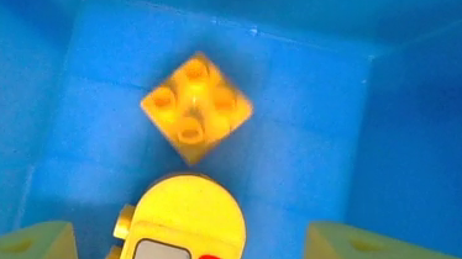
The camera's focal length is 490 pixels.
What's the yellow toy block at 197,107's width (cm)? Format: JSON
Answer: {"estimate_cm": 3.3}
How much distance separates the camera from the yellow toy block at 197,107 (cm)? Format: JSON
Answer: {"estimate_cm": 19.1}
